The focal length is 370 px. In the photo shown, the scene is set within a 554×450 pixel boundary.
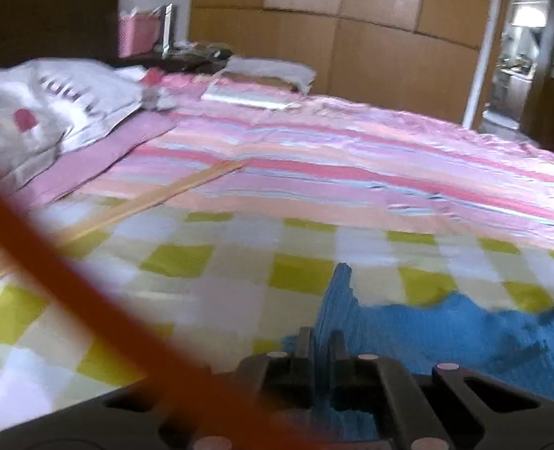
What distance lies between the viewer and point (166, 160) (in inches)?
21.35

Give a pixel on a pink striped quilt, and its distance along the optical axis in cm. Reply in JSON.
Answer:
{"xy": [366, 163], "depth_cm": 58.2}

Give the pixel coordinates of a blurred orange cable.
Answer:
(19,224)

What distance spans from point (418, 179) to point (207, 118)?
1.396ft

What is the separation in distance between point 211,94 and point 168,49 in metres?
0.503

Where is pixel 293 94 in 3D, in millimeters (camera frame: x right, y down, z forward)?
(43, -383, 1039)

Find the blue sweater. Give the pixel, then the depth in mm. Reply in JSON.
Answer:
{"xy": [490, 339], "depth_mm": 228}

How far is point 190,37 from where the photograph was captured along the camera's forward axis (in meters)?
1.921

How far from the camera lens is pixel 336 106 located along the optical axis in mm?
961

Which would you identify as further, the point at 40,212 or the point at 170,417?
the point at 40,212

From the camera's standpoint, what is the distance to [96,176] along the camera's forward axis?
0.473m

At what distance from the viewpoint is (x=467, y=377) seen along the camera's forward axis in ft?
0.261

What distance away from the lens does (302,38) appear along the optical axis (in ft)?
6.058

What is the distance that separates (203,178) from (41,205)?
0.221 metres

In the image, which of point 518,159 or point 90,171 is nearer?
point 90,171

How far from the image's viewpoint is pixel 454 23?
166.5cm

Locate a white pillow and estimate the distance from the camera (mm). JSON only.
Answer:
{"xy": [33, 110], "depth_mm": 396}

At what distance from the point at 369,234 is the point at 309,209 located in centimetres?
7.9

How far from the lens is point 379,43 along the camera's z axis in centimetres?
179.8

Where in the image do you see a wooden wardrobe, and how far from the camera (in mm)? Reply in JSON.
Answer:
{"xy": [341, 6], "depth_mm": 1725}

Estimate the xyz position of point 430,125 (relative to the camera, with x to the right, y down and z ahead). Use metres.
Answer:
(0.401, -0.272, 0.908)

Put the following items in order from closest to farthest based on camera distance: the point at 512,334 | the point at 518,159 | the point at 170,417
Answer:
1. the point at 170,417
2. the point at 512,334
3. the point at 518,159
